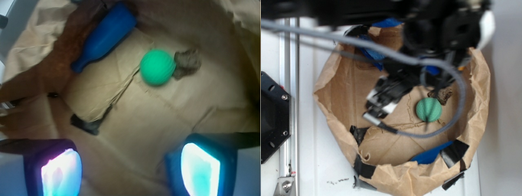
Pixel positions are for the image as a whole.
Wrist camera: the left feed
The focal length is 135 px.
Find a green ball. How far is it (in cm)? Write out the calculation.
Pixel: (157, 67)
Edge pixels: (144, 79), (169, 54)
Apparent size = sqrt((169 - 144)^2 + (79 - 54)^2) = 35 px
True size ≈ 3.9 cm
Depth = focal length * true size / apparent size = 135 * 3.9 / 35 = 15.0 cm
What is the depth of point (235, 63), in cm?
14.6
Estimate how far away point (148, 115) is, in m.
0.18
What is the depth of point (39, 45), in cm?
10.7
